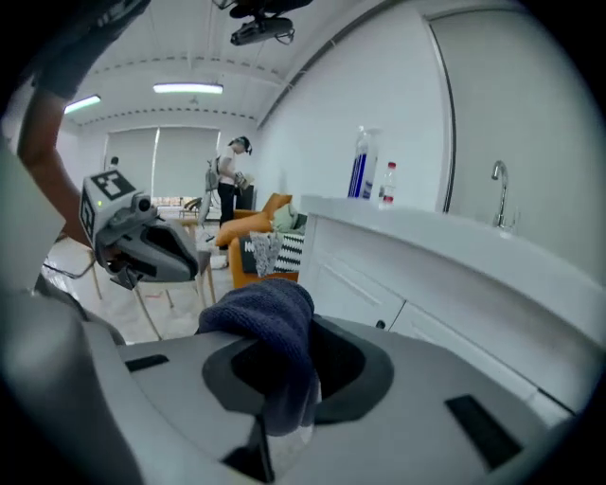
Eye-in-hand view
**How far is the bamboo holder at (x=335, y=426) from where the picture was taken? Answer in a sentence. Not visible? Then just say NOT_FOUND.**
NOT_FOUND

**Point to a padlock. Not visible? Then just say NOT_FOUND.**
NOT_FOUND

**Pick the farther one: the small bottle at (x=386, y=185) or point (x=365, y=207). Tell me briefly. Not visible? Then just say NOT_FOUND.**
Looks like the small bottle at (x=386, y=185).

